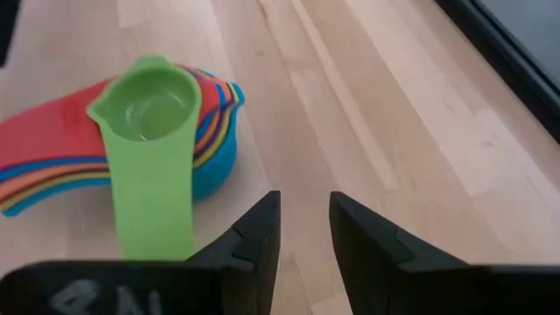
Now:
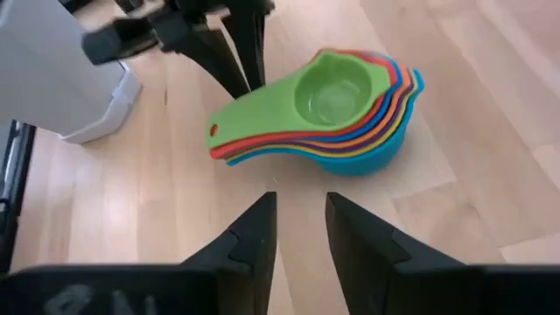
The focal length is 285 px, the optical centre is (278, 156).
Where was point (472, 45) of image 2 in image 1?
[313, 102]
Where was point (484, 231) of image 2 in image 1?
[302, 288]
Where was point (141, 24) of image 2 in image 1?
moved
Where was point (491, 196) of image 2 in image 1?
[312, 251]
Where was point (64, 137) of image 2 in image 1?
out of view
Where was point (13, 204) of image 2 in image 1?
out of view
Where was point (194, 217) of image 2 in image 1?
out of view
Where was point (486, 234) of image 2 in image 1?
[303, 291]
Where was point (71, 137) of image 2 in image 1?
out of view
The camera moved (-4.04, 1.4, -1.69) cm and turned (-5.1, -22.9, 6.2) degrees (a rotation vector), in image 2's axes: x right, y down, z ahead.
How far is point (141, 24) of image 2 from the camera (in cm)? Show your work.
Match in image 1: it moved, so can't triangulate
Depth by eye: about 19.8 cm
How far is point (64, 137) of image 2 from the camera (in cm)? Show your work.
Match in image 1: out of view, so can't triangulate
Depth by eye: about 34.2 cm
